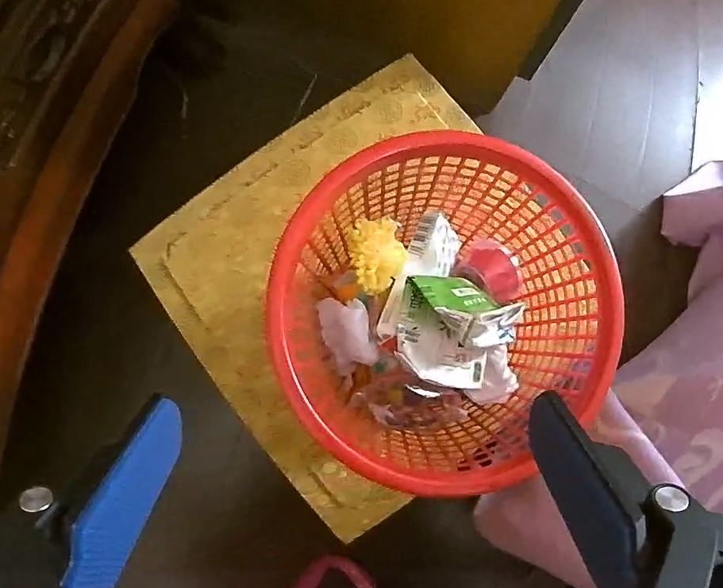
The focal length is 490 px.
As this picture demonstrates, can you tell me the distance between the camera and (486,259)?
1.233ft

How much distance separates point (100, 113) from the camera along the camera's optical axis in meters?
0.425

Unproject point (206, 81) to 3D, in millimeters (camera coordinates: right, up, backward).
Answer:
(-227, 308, -640)

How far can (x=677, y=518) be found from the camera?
0.063 metres

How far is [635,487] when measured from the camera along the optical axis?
7.4cm

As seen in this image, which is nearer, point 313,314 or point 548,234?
point 548,234

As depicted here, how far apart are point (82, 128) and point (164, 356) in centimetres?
32.0

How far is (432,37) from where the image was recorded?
1.746 feet

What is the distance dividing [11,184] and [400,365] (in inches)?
14.26

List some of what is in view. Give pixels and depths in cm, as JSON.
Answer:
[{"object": "round red plastic basket", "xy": [562, 235], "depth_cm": 30.7}, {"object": "fluffy yellow ball", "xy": [377, 255], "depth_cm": 33.1}, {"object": "square gold board", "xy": [228, 283], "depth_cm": 44.9}, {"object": "dark floor", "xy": [657, 100], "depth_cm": 66.5}, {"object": "small red cup", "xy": [494, 271], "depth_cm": 37.1}, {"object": "crumpled green-and-white carton", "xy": [447, 319], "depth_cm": 31.3}]

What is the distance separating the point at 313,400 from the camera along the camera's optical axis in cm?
27.5

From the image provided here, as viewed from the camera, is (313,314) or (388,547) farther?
(388,547)

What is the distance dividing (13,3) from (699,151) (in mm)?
932

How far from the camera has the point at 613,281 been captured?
0.903ft

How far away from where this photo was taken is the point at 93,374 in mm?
606

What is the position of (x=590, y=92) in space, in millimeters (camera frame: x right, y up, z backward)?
(362, 312, -662)

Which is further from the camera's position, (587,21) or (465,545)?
(587,21)

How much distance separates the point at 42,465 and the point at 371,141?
653 mm
